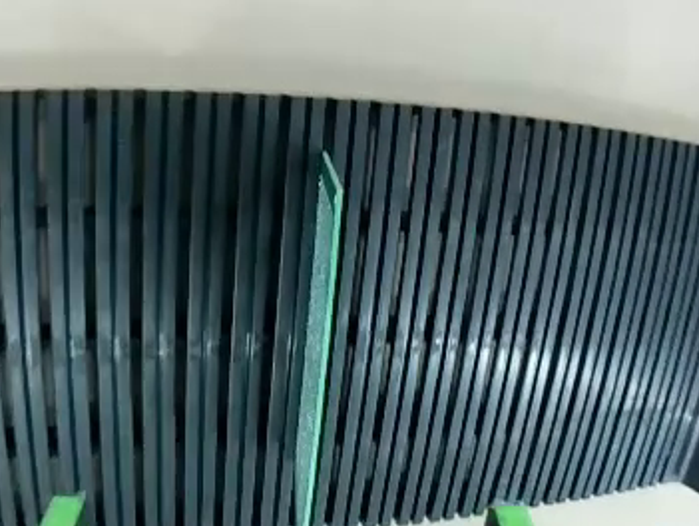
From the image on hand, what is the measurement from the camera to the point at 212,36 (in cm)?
23.8

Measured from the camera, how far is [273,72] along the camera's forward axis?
24.9 cm

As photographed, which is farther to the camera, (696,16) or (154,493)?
(696,16)

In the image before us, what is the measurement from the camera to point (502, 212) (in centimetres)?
27.4

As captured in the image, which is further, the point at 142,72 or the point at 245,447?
the point at 245,447

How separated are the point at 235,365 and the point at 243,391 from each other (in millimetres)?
12

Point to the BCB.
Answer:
(319, 359)

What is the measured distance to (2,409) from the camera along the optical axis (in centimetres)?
22.9

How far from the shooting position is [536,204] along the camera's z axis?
0.915 ft

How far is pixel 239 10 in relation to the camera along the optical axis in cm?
23.8

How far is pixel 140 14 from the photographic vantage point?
0.745ft

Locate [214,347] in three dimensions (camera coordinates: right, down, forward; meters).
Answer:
(-0.048, 0.030, 0.249)

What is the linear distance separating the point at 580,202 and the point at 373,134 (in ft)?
0.31

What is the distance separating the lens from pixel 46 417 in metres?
0.24

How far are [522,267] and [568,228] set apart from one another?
1.04 inches

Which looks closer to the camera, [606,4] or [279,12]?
[279,12]

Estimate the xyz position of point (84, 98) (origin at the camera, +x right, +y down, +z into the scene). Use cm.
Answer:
(-8.3, -5.3, 21.1)

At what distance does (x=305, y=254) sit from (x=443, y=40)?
0.324 ft
